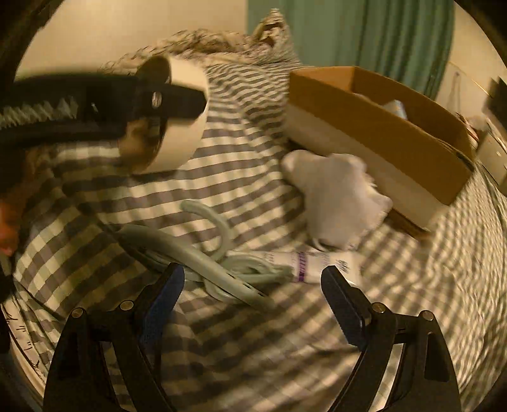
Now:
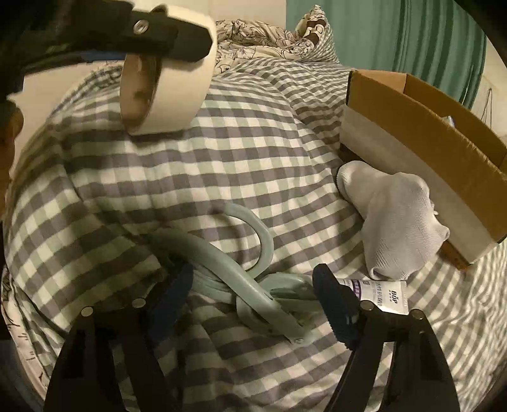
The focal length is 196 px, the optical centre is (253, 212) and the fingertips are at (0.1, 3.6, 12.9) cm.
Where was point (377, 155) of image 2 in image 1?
[318, 143]
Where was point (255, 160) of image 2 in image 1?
[204, 157]
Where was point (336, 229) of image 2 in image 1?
[281, 210]
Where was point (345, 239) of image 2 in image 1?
[291, 218]
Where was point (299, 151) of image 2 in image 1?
[245, 147]
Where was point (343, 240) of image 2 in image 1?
[289, 218]
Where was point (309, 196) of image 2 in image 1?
[255, 184]
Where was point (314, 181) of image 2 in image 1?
[260, 171]
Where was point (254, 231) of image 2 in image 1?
[209, 220]
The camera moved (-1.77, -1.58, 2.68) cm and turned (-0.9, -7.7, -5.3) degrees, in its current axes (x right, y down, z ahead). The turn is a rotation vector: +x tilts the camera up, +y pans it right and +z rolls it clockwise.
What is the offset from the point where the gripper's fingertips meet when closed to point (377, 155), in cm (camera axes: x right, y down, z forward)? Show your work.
In image 1: (318, 143)
Lens distortion: too large to triangulate
Depth by eye ≈ 16.2 cm
Right of the camera ≈ 12.6 cm
Down from the camera ≈ -5.7 cm
From the fingertips = (right, down, depth) - fingertips = (12.6, -5.7, 16.2) - (0.1, 3.6, 12.9) = (12.5, -9.3, 3.3) cm
Between the fingers? no
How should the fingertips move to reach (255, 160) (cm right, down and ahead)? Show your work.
In image 1: (204, 157)
Lens distortion: too large to triangulate
Depth by eye ≈ 14.7 cm
Right of the camera = (x - centre x) * depth / focal length = (255 - 253) * 14.7 / 196 = 0.1 cm
Down from the camera = (y - centre y) * depth / focal length = (160 - 212) * 14.7 / 196 = -3.9 cm
From the fingertips = (right, down, depth) - fingertips = (0.1, -3.9, 14.7) - (0.1, 3.6, 12.9) = (0.0, -7.5, 1.8) cm
Between the fingers? no
